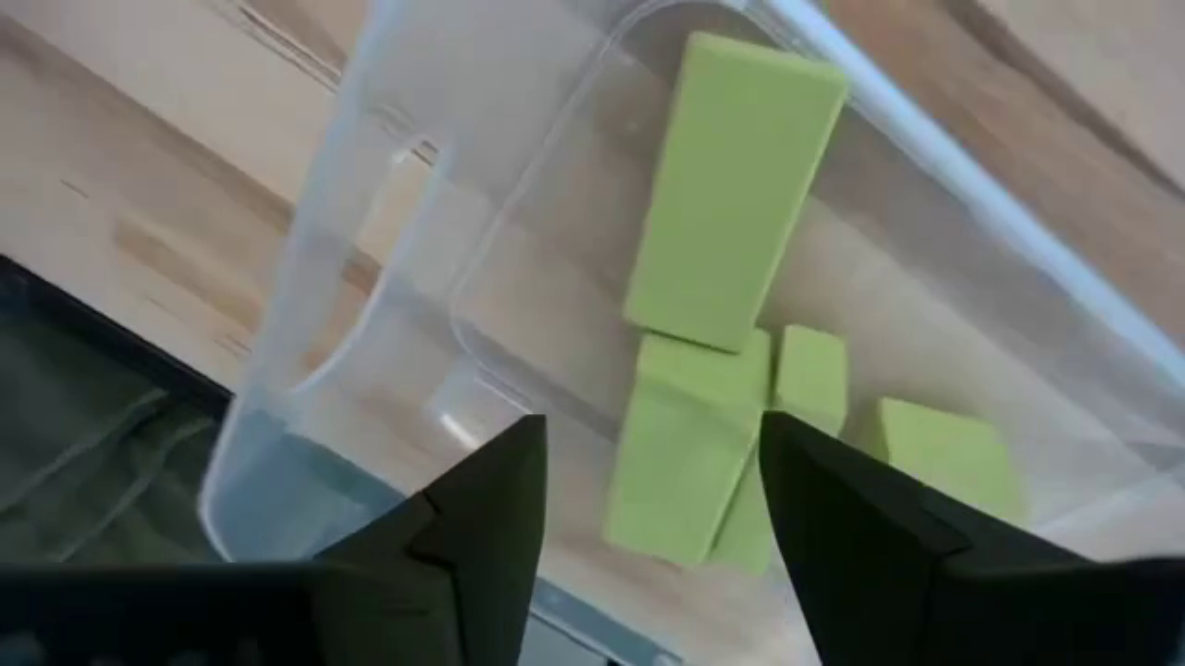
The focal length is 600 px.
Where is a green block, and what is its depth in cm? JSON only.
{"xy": [760, 102], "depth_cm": 11.0}
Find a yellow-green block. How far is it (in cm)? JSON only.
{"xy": [945, 446], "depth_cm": 14.2}
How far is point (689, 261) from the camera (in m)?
0.13
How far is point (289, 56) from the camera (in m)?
0.14
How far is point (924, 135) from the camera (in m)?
0.12
